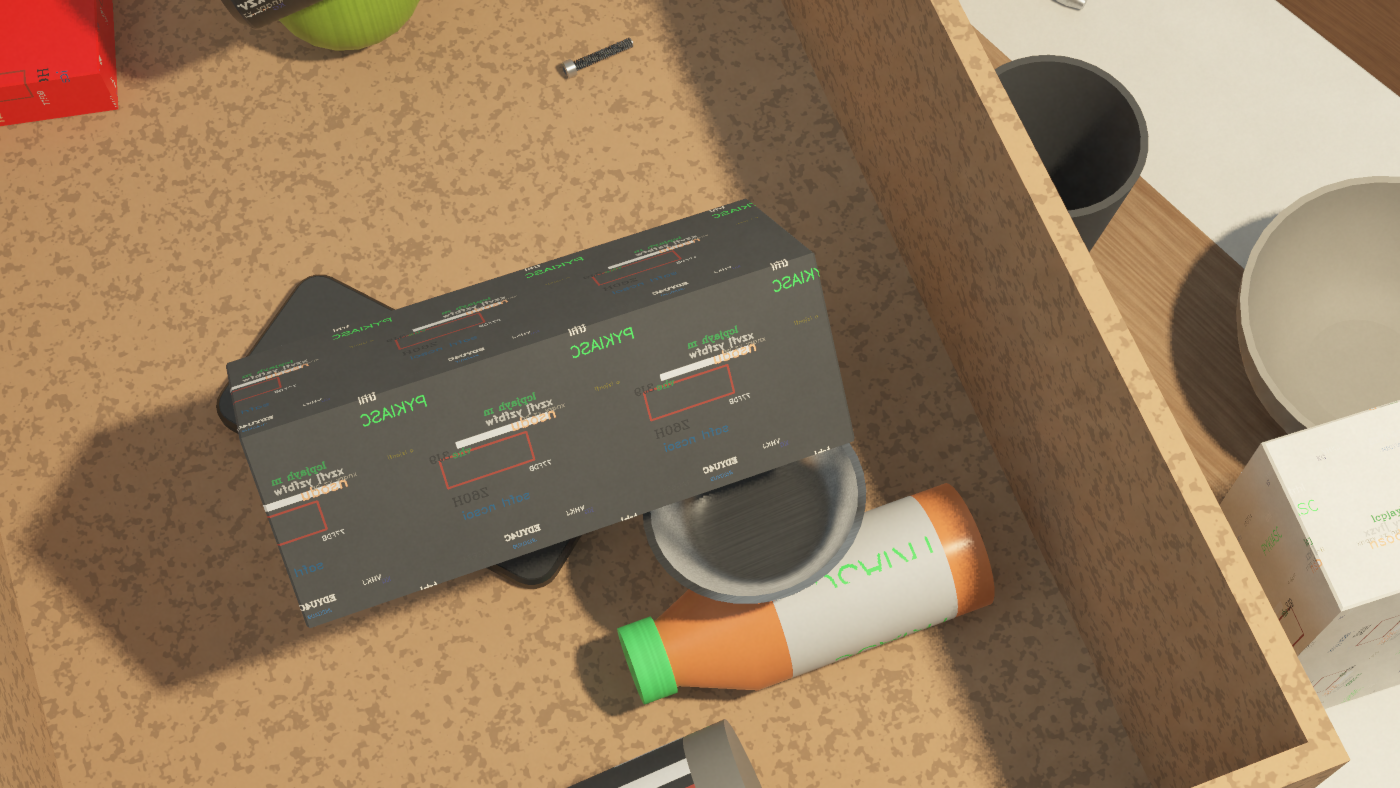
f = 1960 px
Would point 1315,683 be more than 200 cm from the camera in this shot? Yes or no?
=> no
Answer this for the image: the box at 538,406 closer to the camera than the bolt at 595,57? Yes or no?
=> yes
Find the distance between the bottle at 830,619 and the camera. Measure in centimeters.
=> 71.3 cm
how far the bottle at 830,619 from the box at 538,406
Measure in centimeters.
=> 14.6 cm
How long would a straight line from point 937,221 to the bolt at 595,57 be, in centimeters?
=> 18.9 cm
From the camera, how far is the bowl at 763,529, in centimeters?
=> 72.2 cm
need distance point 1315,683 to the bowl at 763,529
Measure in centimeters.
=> 20.2 cm
